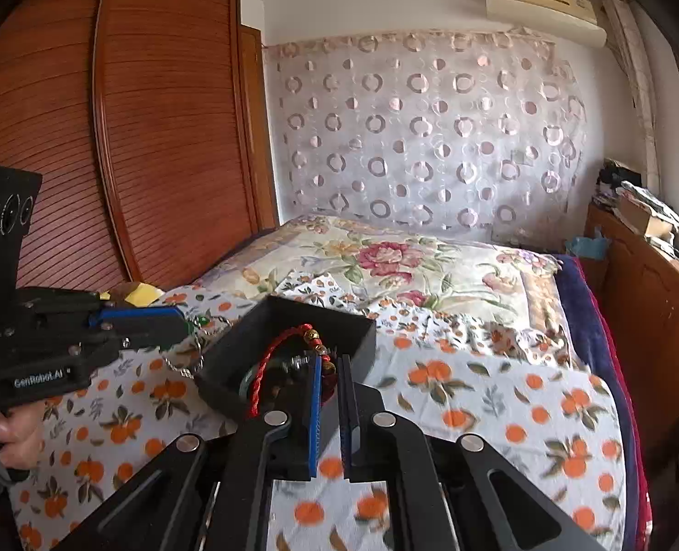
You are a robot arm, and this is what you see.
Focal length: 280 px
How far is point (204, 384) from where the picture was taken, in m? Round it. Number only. 0.20
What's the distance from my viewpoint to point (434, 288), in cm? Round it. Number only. 91
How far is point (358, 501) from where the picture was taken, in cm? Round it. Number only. 15
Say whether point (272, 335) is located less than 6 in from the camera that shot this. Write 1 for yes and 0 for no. 0
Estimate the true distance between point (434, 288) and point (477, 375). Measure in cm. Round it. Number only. 69
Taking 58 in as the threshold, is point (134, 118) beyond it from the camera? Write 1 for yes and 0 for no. 0
